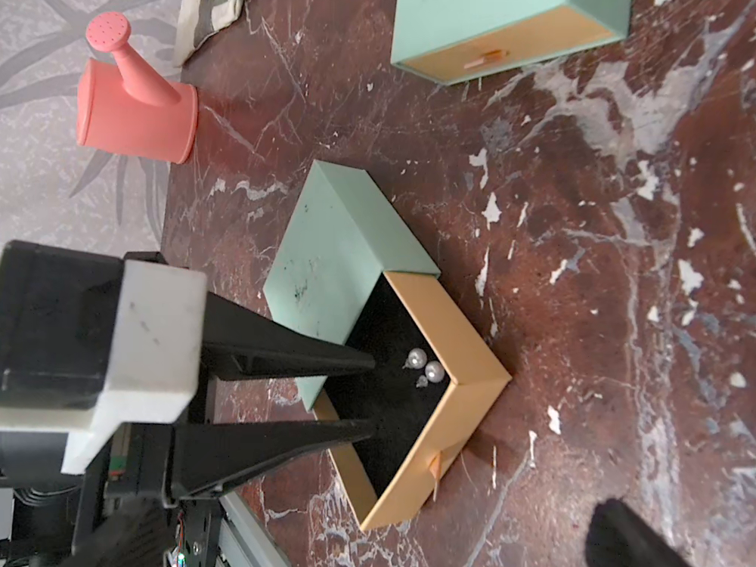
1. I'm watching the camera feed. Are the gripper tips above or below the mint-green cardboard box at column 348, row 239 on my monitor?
below
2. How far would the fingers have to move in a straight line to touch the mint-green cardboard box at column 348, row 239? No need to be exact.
160 mm
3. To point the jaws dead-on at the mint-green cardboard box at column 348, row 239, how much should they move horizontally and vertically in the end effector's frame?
12 mm left, then 28 mm down
